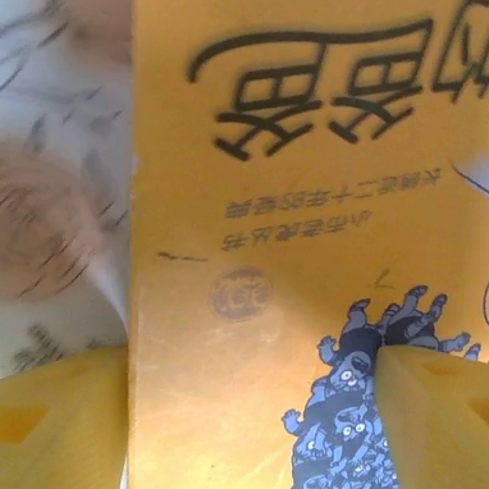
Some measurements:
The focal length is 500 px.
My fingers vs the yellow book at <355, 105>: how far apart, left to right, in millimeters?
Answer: Right by 12 mm.
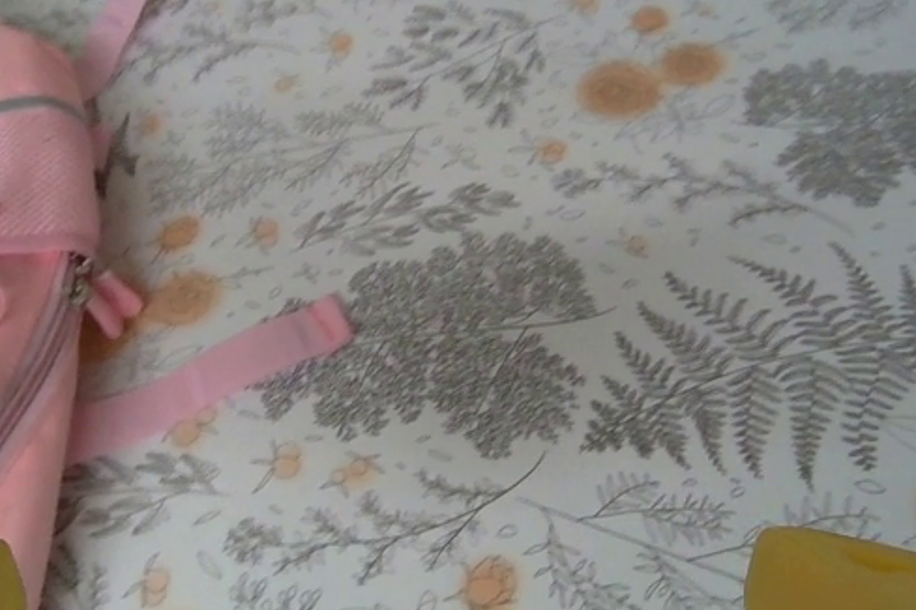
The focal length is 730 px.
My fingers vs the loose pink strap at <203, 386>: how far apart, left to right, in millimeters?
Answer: Left by 75 mm.
